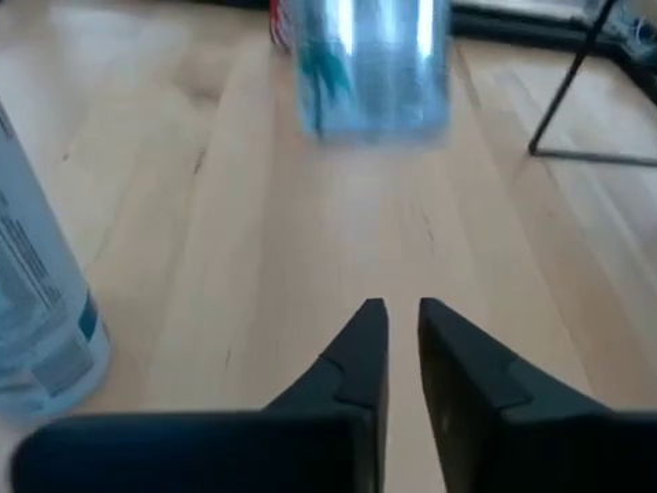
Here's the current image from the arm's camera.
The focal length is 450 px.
Operator: gap between jaw tips and the white can at (15, 347), in centimetres?
Robot: around 13.8 cm
